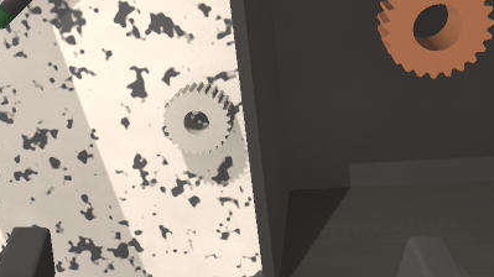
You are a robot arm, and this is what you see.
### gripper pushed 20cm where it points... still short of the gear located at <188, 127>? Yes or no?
No.

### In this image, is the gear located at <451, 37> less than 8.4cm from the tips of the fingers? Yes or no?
No.

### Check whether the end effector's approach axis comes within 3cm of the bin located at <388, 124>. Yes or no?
No.

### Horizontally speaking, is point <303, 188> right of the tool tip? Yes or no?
Yes.

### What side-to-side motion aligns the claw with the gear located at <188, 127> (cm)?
Looks like 1.0cm left.

